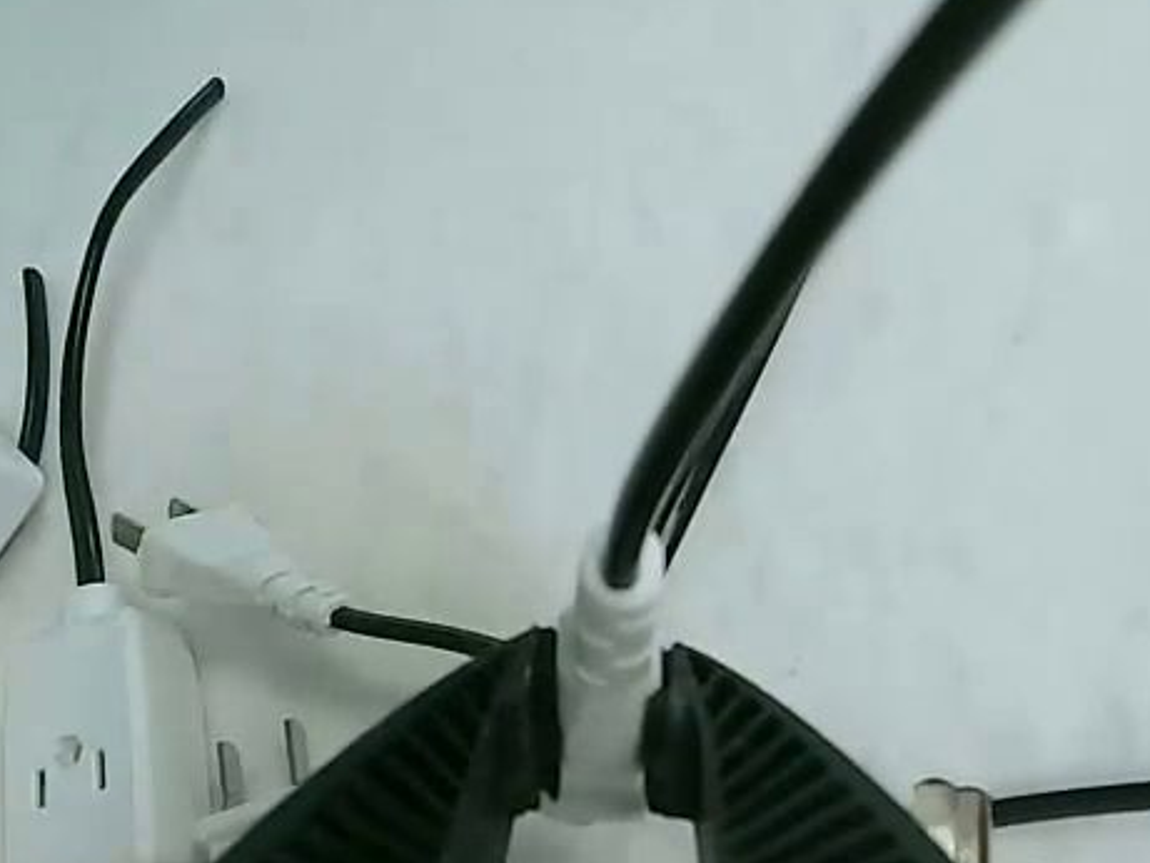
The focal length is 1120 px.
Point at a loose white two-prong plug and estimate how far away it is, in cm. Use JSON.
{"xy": [228, 554], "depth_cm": 20.9}
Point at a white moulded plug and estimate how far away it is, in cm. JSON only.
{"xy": [607, 632], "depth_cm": 12.2}
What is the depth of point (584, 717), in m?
0.131
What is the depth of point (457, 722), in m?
0.119
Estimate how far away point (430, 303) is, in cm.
22.8
